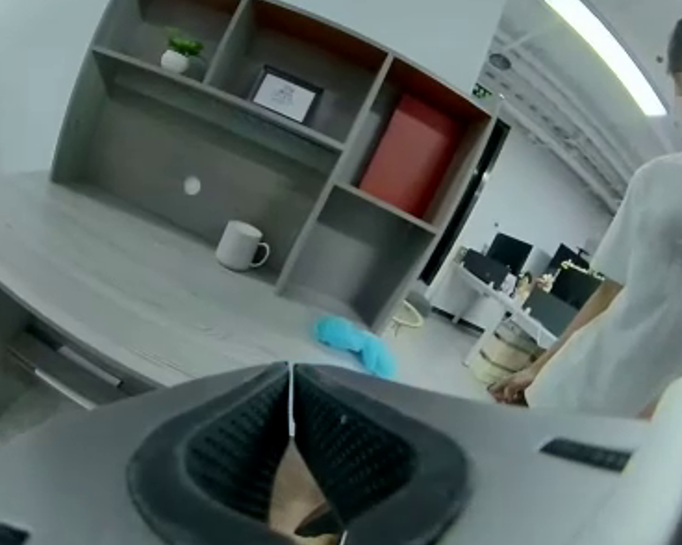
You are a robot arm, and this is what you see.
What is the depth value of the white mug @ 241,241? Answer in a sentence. In this image, the depth of the white mug @ 241,241 is roughly 0.58 m.
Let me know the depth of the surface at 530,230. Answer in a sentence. From the lens, the surface at 530,230 is about 3.68 m away.
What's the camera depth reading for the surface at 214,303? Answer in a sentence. The camera is separated from the surface at 214,303 by 0.45 m.
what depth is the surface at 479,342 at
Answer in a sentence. The picture puts the surface at 479,342 at a depth of 2.82 m.
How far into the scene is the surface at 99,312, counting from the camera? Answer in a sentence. The distance from the camera to the surface at 99,312 is 0.28 m.
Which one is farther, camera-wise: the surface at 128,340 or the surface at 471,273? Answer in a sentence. Between the surface at 128,340 and the surface at 471,273, the object deeper in the scene is the surface at 471,273.
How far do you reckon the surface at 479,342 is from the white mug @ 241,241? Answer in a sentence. The actual distance between the surface at 479,342 and the white mug @ 241,241 is close to 2.88 m.
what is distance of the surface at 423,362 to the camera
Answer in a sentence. The camera is separated from the surface at 423,362 by 2.52 m.
